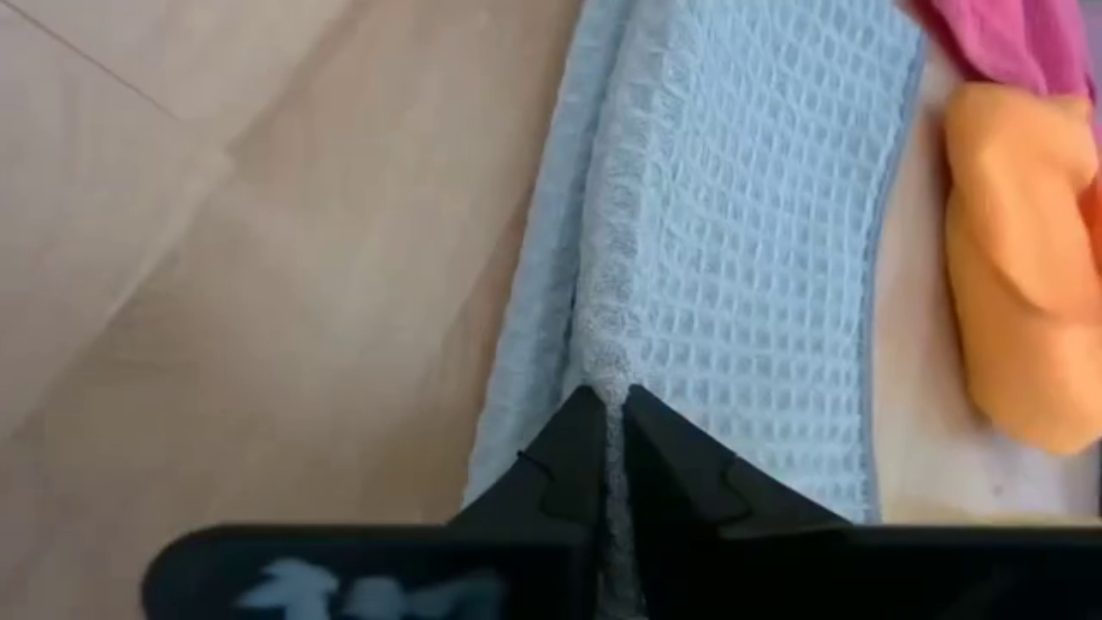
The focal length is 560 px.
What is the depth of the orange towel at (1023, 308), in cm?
25.4
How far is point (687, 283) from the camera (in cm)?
14.4
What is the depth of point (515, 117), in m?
0.126
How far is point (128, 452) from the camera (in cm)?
8.2
